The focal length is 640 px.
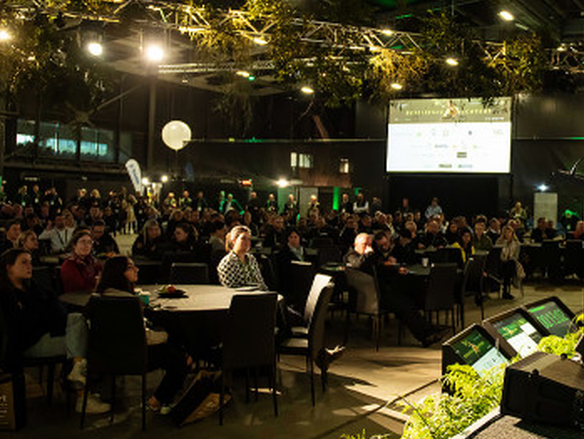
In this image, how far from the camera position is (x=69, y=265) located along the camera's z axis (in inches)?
226

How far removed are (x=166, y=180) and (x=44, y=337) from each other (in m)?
20.1

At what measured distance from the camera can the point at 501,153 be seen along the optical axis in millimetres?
14574

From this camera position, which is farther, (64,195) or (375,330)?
(64,195)

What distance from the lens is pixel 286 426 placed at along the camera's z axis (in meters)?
4.48

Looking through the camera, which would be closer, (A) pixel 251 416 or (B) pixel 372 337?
(A) pixel 251 416

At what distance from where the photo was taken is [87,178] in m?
23.3

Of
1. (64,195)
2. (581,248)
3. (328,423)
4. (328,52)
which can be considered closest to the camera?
(328,423)

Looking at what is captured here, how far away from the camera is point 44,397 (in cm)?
516

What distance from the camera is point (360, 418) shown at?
4.66 meters

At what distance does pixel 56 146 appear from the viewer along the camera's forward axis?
2284cm

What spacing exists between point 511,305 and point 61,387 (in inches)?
272

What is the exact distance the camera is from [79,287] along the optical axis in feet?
18.9

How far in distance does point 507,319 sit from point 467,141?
11.7 meters

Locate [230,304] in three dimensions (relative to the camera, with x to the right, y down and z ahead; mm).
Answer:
(-437, 607, 4698)

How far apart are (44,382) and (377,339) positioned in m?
3.32

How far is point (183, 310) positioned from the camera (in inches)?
182

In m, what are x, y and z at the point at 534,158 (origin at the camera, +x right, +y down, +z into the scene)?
(7.25, -1.82, 18.67)

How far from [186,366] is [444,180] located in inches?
659

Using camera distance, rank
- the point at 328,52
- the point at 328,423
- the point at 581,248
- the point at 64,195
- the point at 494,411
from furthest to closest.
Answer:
1. the point at 64,195
2. the point at 581,248
3. the point at 328,52
4. the point at 328,423
5. the point at 494,411

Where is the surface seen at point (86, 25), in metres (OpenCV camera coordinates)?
(-2.73, -2.58, 8.86)

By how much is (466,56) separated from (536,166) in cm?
1251

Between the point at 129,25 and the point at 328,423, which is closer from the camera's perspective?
the point at 328,423
